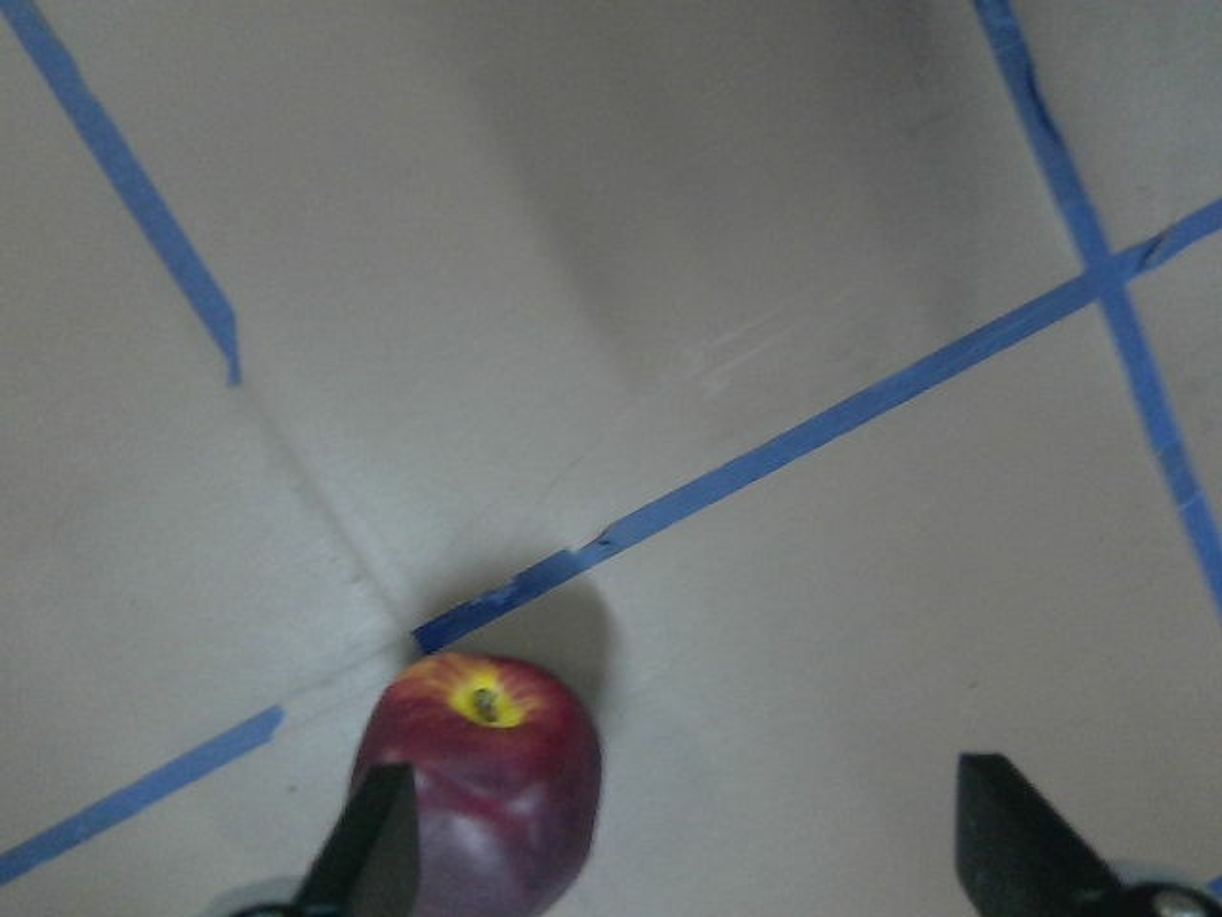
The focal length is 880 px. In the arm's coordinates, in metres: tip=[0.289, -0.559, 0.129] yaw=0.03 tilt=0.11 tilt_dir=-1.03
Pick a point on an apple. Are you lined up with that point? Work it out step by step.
Apple: pixel (499, 740)
Spot straight below the gripper: (633, 567)
Gap right in the picture ≈ -0.041 m
Gap up in the picture ≈ -0.035 m
Picture right, in the arm's axes = (cos(yaw), sin(yaw)) = (cos(0.03), sin(0.03)) = (1.000, 0.030)
Picture up, in the arm's axes = (-sin(yaw), cos(yaw)) = (-0.030, 1.000)
Move = gap right × picture right + gap up × picture up = -0.041 × (1.000, 0.030) + (-0.035) × (-0.030, 1.000) = (-0.040, -0.036) m
Goal = tip + move = (0.289, -0.559) + (-0.040, -0.036) = (0.249, -0.595) m
Distance to move = √((-0.040)² + (-0.036)²) = 0.054 m
Lined up (within 0.02 m)? 0.054 ≥ 0.02, so no
